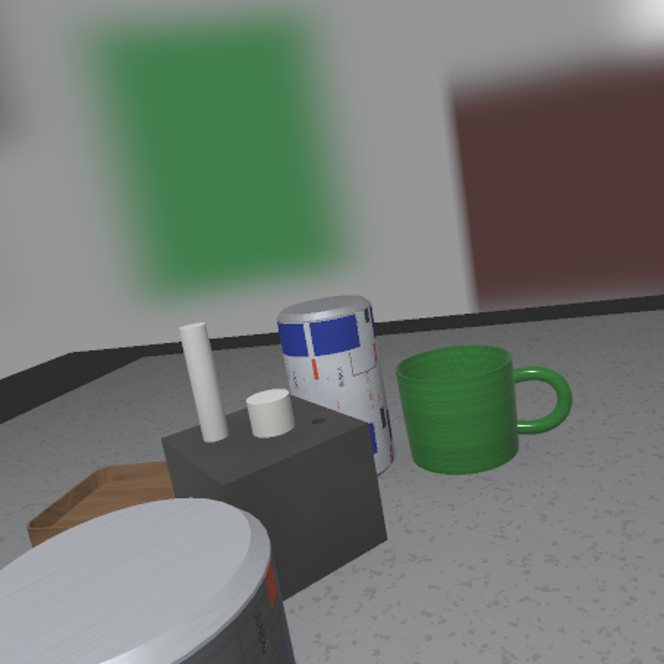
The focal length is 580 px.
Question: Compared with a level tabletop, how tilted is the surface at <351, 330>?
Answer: 90°

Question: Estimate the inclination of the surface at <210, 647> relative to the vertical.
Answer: 2°

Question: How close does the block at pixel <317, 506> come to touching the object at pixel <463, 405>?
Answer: 7 cm

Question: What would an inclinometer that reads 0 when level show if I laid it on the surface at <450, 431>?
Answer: 88°

